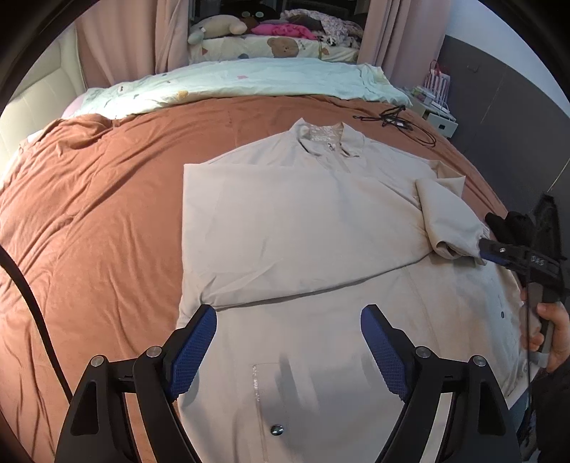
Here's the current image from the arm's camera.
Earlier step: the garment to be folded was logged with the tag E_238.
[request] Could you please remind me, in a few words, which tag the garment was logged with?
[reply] The tag was E_238.
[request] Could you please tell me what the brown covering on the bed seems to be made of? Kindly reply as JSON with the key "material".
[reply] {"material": "fabric"}
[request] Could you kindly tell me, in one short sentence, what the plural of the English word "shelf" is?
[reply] The plural of "shelf" is "shelves".
[request] What depth would a depth sensor at the camera report for the mint duvet at 231,82 (inches)? Format: JSON
[reply] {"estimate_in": 23.7}
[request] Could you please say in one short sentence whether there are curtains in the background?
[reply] Yes, there are curtains in the background.
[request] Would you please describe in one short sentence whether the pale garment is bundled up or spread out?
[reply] The pale garment is spread out mostly flat on the bed.
